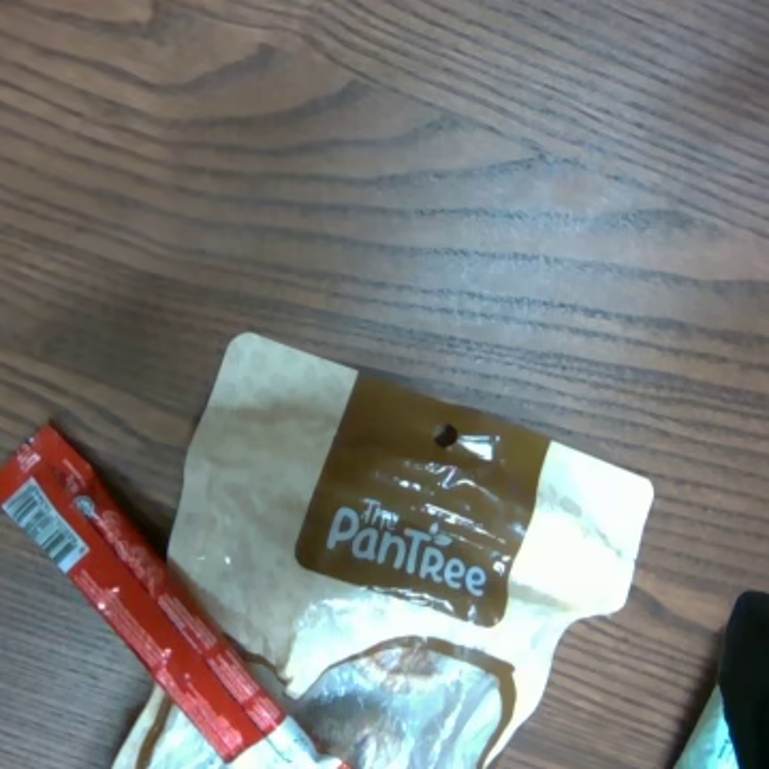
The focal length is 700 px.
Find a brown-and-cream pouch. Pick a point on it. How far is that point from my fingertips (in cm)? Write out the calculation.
Where the fingertips would meet: pixel (337, 632), depth ≈ 9.5 cm
Brown-and-cream pouch: pixel (400, 535), depth ≈ 22.0 cm
Ahead = object depth − fingertip depth = 22.0 − 9.5 = 12.5 cm
Right of the fingertips ≈ 1.9 cm
Down from the fingertips ≈ 1.3 cm
Straight-line distance = √(ahead² + right² + down²) = √(12.5² + 1.9² + 1.3²) = 12.7 cm
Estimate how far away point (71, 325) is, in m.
0.23
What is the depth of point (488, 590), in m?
0.22
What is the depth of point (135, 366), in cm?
23.3
